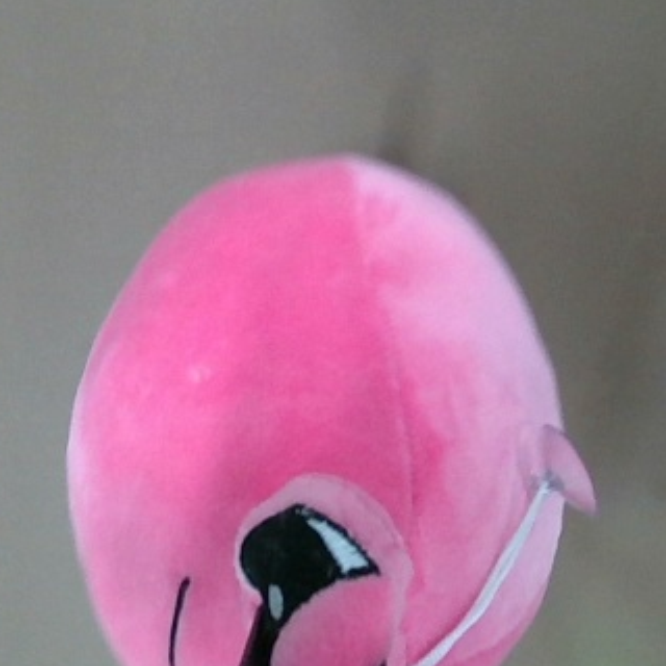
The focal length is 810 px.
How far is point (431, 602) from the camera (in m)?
0.17
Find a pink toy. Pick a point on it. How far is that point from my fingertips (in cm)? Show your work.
Where the fingertips would meet: pixel (320, 646), depth ≈ 16.4 cm
Pink toy: pixel (319, 379), depth ≈ 16.9 cm
Forward = object depth - fingertip depth = 16.9 - 16.4 = 0.5 cm
Right of the fingertips ≈ 0.0 cm
Down from the fingertips ≈ -5.4 cm
Total distance = √(forward² + right² + down²) = √(0.5² + 0.0² + (-5.4)²) = 5.4 cm
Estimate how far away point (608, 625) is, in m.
0.79
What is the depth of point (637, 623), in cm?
79.4
